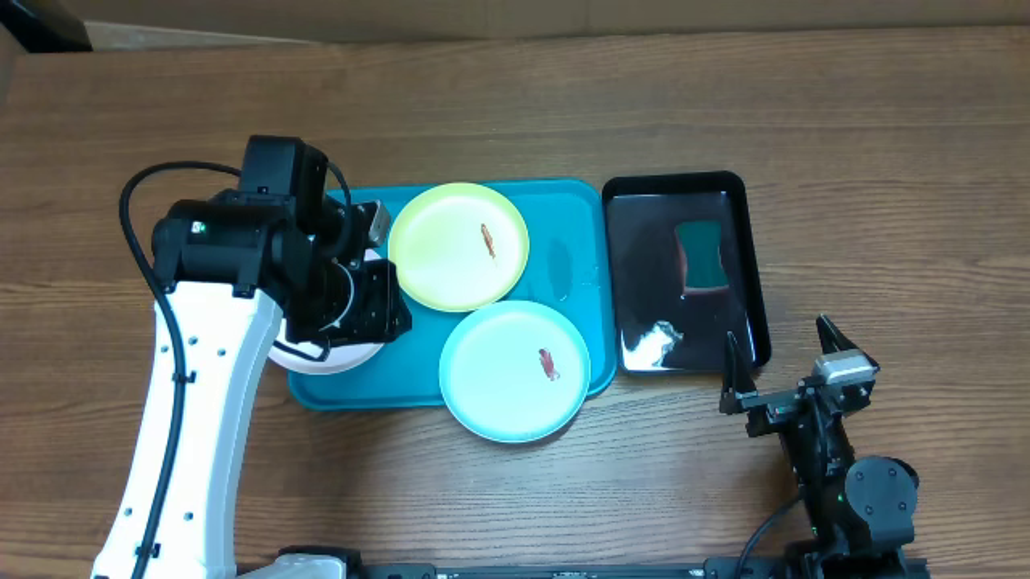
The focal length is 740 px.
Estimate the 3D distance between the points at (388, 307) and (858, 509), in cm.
40.9
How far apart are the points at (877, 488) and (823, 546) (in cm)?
14.1
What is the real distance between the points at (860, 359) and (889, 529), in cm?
17.9
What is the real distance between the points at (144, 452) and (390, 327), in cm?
23.0
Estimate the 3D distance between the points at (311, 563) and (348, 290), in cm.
24.9
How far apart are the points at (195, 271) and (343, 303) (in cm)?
15.7
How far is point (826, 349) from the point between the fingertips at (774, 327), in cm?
5.8
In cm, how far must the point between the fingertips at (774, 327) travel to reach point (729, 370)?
6.5
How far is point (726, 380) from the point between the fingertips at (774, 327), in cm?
7.4
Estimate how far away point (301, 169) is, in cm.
55.2
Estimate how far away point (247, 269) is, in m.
0.45
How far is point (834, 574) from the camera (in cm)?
63.1
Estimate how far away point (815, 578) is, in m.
0.64
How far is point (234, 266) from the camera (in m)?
0.45
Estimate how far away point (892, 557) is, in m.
0.64
